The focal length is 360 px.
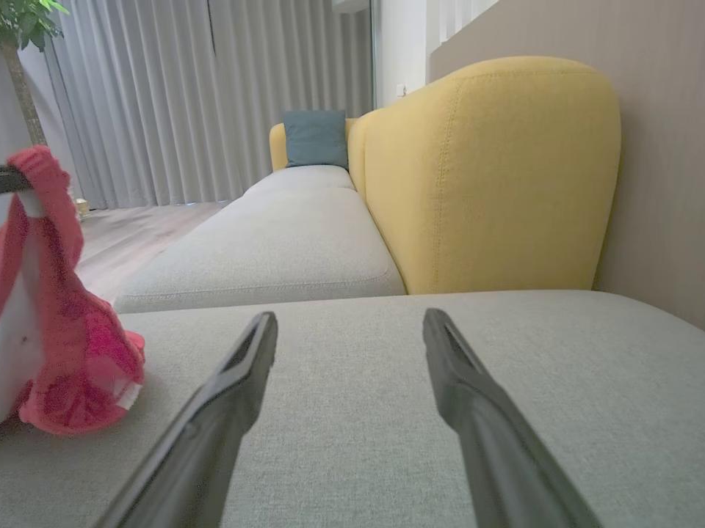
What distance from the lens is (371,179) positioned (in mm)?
1302

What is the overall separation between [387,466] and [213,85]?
3911 mm

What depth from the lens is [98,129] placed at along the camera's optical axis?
3.476 metres

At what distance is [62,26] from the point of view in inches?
125.63

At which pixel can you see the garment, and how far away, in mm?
(44, 345), 225 mm

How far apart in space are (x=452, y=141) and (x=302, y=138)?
2.347 meters

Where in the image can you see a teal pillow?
[315,138]

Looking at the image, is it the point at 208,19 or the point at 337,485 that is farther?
the point at 208,19

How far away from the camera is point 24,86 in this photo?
2.787m

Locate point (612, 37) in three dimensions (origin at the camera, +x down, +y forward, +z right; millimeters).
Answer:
(-366, 602, 419)

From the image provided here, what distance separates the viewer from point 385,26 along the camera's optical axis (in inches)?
108.95

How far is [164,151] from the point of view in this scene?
3572 millimetres

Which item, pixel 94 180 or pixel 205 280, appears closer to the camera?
pixel 205 280

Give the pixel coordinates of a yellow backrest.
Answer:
[491,176]

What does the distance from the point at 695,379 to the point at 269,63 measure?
382.5 centimetres

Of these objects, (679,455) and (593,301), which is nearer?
(679,455)

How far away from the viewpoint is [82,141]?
3.497m

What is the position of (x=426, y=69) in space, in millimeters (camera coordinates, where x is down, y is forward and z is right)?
(-901, 1747, 340)

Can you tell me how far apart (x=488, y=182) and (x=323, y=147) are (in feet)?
7.639

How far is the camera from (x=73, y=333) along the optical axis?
0.234 metres
